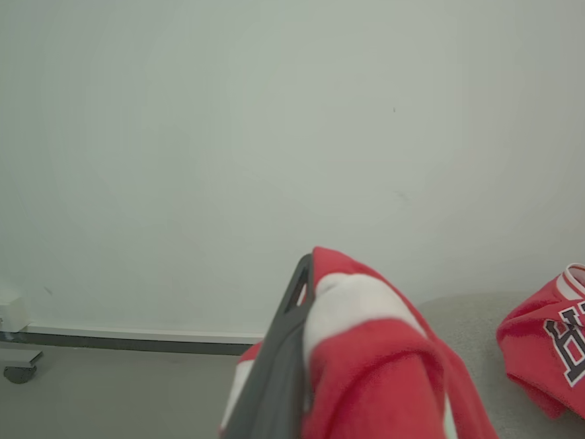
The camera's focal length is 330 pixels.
Of point (553, 234) and point (78, 357), the shallower in depth is point (553, 234).
The actual distance between point (78, 357) and point (227, 328) is close to 43.6 centimeters.
The camera sees point (227, 328) at a depth of 81.8 centimeters.
Looking at point (172, 304) and point (447, 52), the camera sits closer to point (447, 52).
Of point (82, 289) and point (160, 400), the camera is farther from point (82, 289).
The actual distance between point (447, 52) and point (160, 400) is close to 91.4 centimeters.
